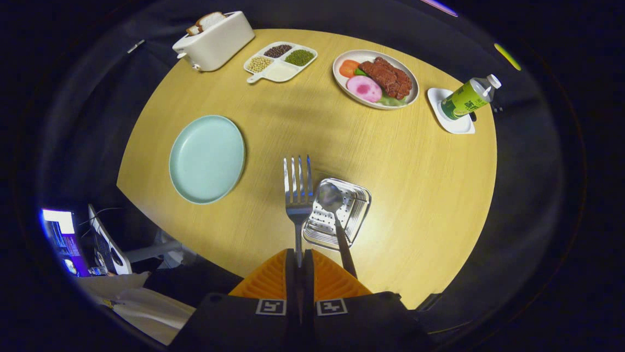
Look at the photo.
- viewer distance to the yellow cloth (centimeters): no yellow cloth visible
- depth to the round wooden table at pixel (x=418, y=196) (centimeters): 31
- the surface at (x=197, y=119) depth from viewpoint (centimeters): 32
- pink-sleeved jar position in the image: not visible
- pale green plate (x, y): (x=206, y=159)
